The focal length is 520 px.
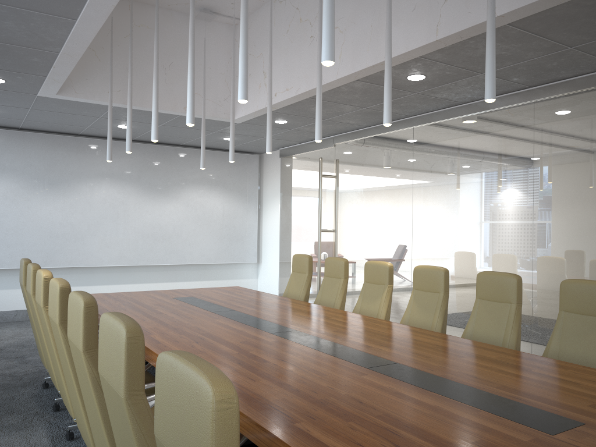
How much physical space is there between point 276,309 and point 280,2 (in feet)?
13.9

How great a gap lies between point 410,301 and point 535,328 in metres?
1.88

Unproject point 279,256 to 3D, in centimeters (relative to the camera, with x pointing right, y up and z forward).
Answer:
(-40, -71, 1122)

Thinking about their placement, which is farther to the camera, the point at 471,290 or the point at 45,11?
the point at 471,290

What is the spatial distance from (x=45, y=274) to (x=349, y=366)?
7.85 ft

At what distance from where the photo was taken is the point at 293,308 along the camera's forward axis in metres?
5.63

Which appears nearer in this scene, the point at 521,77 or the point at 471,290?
the point at 521,77

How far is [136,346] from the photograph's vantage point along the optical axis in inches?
73.3

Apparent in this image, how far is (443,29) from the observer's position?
4.61 m

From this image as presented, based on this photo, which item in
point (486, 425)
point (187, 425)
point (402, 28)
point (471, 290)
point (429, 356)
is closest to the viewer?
point (187, 425)

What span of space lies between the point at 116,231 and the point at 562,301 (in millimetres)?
8345

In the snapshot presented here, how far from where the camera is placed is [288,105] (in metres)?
7.22

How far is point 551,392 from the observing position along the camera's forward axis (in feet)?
9.16

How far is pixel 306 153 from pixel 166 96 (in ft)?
11.5

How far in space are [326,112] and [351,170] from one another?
1.71 m

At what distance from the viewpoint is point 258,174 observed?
12115 millimetres

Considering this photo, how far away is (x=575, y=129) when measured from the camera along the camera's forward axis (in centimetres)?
579

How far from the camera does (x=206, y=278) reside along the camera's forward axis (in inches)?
449

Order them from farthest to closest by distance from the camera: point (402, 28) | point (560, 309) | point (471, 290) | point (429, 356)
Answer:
point (471, 290) → point (402, 28) → point (560, 309) → point (429, 356)

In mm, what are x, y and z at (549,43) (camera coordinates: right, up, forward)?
(2318, 1657, 4764)

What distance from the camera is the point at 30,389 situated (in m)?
5.53

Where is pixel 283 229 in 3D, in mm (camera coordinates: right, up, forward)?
(-307, -119, 11097)

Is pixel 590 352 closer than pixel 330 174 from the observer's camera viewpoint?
Yes
